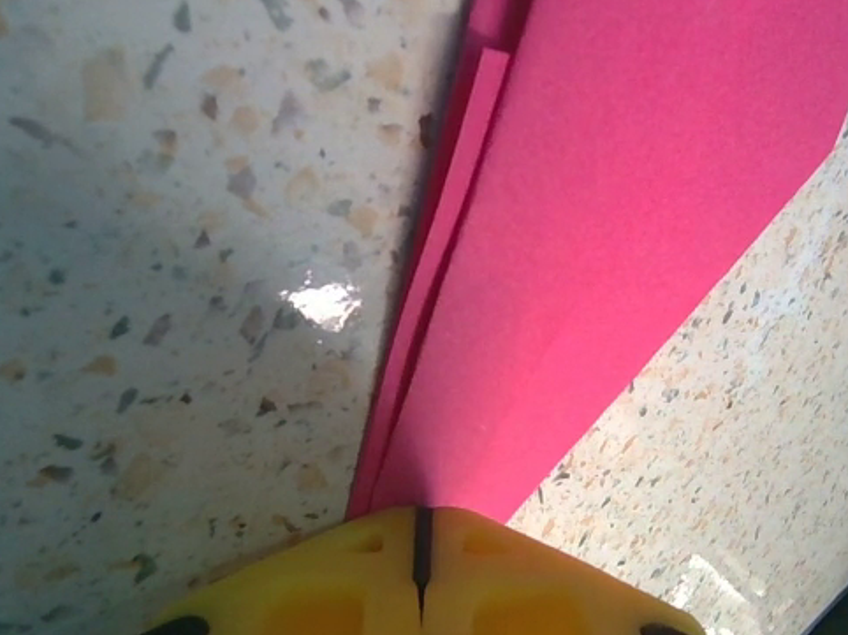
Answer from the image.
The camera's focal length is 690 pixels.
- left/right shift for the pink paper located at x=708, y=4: Right 3 cm.
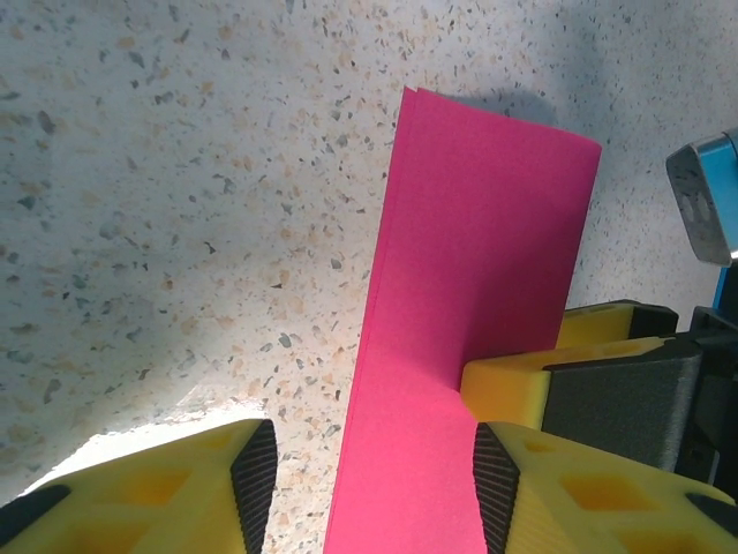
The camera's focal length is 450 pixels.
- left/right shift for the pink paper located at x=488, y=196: Right 4 cm.
